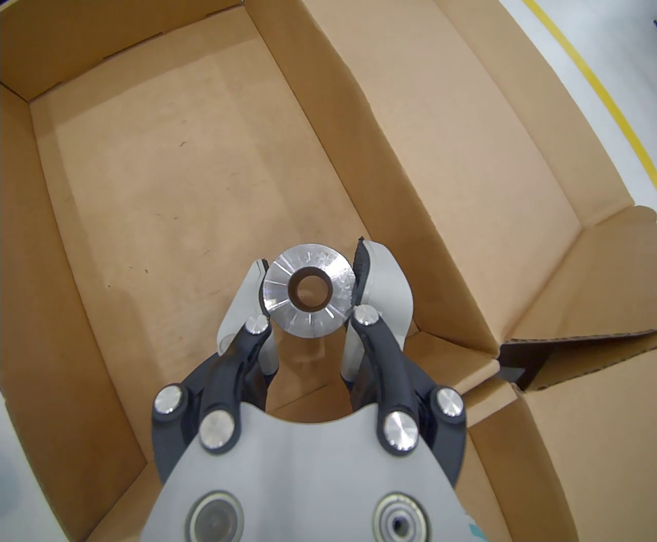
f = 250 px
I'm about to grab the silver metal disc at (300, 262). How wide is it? 3.9cm
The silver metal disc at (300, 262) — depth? 11.0cm
